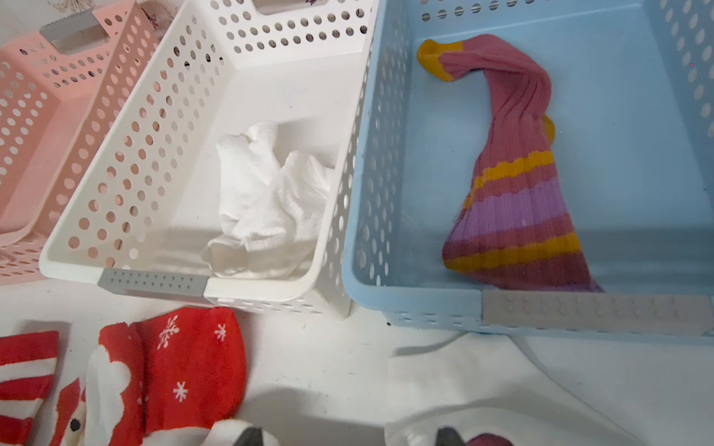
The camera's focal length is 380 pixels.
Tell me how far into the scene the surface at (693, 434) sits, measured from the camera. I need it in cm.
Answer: Close to 19.1cm.
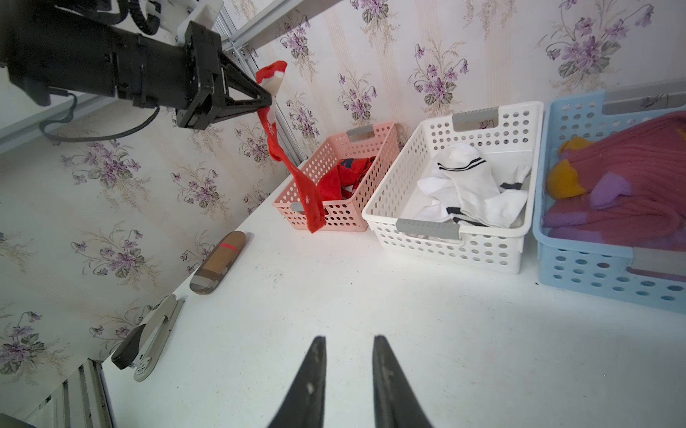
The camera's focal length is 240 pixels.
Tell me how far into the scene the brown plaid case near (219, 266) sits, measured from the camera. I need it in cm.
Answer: Close to 53.7cm.
